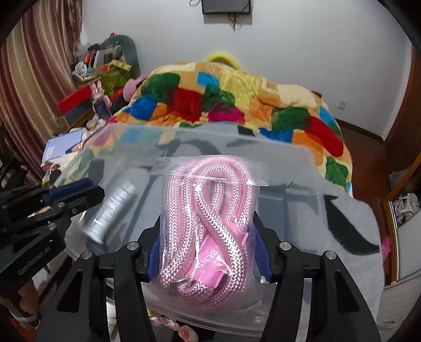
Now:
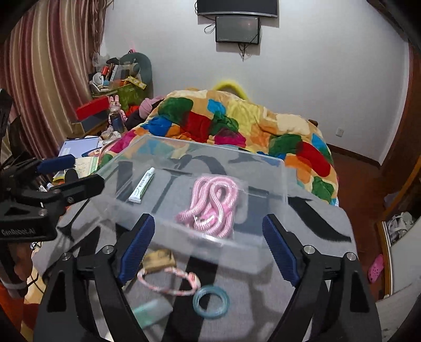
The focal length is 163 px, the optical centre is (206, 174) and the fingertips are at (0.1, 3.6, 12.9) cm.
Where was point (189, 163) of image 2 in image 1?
[178, 150]
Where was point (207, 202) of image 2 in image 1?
[197, 222]
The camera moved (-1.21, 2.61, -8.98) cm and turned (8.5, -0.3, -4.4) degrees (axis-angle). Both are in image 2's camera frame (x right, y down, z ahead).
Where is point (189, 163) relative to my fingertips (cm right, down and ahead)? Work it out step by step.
Same point in image 1: (178, 150)
Lens distortion: small
Corrected for the turn = (178, 150) rotated by (-8.5, 0.3, 4.4) degrees = (180, 172)
Parallax in x = 180 − 189 = -9 px, too small to triangulate
Depth by eye ≈ 29.5 cm
Right of the camera = (x − centre x) × depth ÷ focal length = (189 − 206) × 29.5 ÷ 163 = -3.1 cm
Down from the camera = (y − centre y) × depth ÷ focal length = (163 − 174) × 29.5 ÷ 163 = -2.0 cm
From the fingertips = (right, down, depth) − fingertips = (-3.1, -2.0, 29.5) − (0.1, 3.6, 12.9) = (-3.2, -5.6, 16.6) cm
Between the fingers? no
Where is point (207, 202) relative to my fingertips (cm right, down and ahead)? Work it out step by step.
Same point in image 1: (197, 222)
Lens distortion: small
Corrected for the turn = (197, 222) rotated by (-8.5, 0.3, 4.4) degrees = (193, 249)
Parallax in y = 249 − 202 = 47 px
Pixels from centre = 249 − 174 = 75 px
Depth = (focal length × move down − pixels from centre × move ahead) ÷ parallax = (163 × 2.61 − 75 × (-8.98)) ÷ 47 = (425.43 − (-673.5)) ÷ 47 = 1098.93 ÷ 47 = 23.4 cm
Right of the camera = (x − centre x) × depth ÷ focal length = (207 − 206) × 23.4 ÷ 163 = 0.1 cm
Down from the camera = (y − centre y) × depth ÷ focal length = (202 − 174) × 23.4 ÷ 163 = 4.0 cm
From the fingertips = (right, down, depth) − fingertips = (0.1, 4.0, 23.4) − (0.1, 3.6, 12.9) = (0.0, 0.4, 10.5) cm
Between the fingers? no
